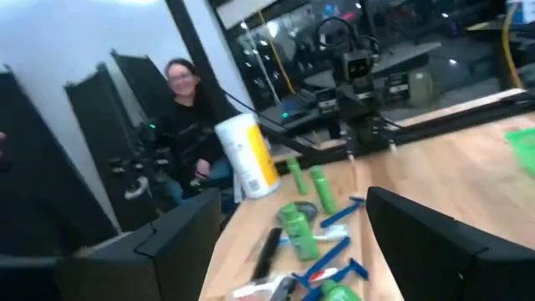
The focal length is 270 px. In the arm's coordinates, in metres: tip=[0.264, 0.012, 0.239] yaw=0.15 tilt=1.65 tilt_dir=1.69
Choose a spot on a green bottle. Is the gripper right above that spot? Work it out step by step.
Green bottle: pixel (296, 226)
Where the gripper would land: below the picture
Gap right in the picture ≈ -0.039 m
Gap up in the picture ≈ 0.276 m
Picture right, in the arm's axes = (cos(yaw), sin(yaw)) = (cos(0.15), sin(0.15)) = (0.989, 0.149)
Picture up, in the arm's axes = (-sin(yaw), cos(yaw)) = (-0.149, 0.989)
Move = gap right × picture right + gap up × picture up = -0.039 × (0.989, 0.149) + 0.276 × (-0.149, 0.989) = (-0.080, 0.267) m
New position = tip + move = (0.264, 0.012) + (-0.080, 0.267) = (0.184, 0.279) m
Distance to move = √((-0.080)² + 0.267²) = 0.279 m
Lined up (within 0.02 m)? 0.279 ≥ 0.02, so no
